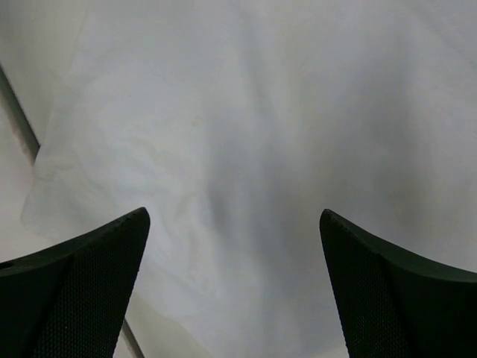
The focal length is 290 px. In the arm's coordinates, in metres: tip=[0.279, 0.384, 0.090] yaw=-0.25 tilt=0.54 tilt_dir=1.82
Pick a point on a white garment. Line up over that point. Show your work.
White garment: at (239, 117)
Going straight down, the gripper lands at: (265, 166)
Offset right in the picture ≈ -0.019 m
Offset up in the picture ≈ 0.034 m
Picture right, in the arm's axes = (cos(yaw), sin(yaw)) = (cos(-0.25), sin(-0.25)) = (0.969, -0.247)
Picture up, in the arm's axes = (-sin(yaw), cos(yaw)) = (0.247, 0.969)
Move = offset right · picture right + offset up · picture up = -0.019 · (0.969, -0.247) + 0.034 · (0.247, 0.969) = (-0.010, 0.038) m
Goal = tip + move = (0.279, 0.384) + (-0.010, 0.038) = (0.269, 0.422) m
Distance to move = √((-0.010)² + 0.038²) = 0.039 m
Lined up before the move (within 0.02 m)? 0.039 ≥ 0.02, so no
